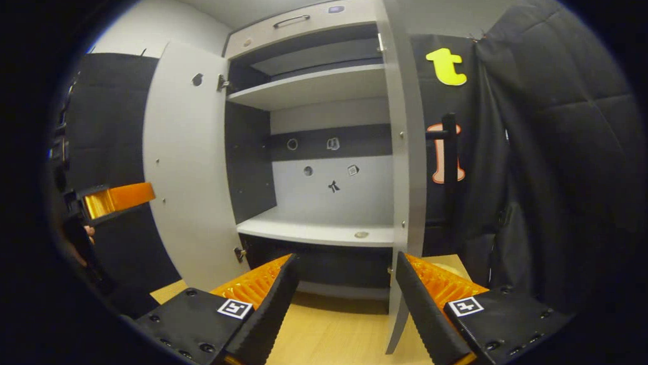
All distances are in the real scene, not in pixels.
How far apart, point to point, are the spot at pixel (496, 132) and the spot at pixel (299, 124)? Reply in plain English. That's roughly 90.9 cm.
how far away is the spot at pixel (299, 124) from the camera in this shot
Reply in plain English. Its depth is about 71.2 cm.
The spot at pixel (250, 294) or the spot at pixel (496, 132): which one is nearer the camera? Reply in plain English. Going with the spot at pixel (250, 294).
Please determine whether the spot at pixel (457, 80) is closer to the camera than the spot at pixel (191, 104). No
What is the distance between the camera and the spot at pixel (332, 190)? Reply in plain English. I'd say 72.1 cm.
